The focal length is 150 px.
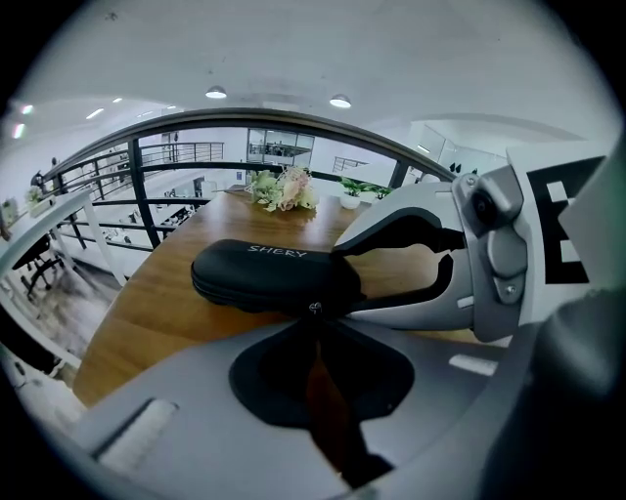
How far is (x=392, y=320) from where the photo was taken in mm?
85

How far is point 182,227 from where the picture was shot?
0.215 m

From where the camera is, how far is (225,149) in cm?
406.6

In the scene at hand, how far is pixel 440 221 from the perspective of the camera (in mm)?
78

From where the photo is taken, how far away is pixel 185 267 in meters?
0.152

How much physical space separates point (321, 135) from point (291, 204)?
37.9 centimetres

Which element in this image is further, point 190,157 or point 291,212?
point 190,157

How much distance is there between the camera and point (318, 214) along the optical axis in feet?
1.164

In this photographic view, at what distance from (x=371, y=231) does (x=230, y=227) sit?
23.7 centimetres

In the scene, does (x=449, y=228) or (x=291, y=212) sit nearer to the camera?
(x=449, y=228)

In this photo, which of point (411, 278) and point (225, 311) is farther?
point (411, 278)

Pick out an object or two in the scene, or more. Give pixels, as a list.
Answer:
- glasses case [266, 274]
- dark railing [140, 187]

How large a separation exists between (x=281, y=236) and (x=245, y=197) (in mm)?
212

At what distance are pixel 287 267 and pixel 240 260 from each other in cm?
3.8

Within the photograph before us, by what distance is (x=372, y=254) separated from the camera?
256mm

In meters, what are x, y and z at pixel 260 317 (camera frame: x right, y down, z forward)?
(-0.054, 0.072, 0.133)

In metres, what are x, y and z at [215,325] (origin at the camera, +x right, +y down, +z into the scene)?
(-0.091, 0.074, 0.110)

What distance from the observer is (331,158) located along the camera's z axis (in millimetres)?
4691
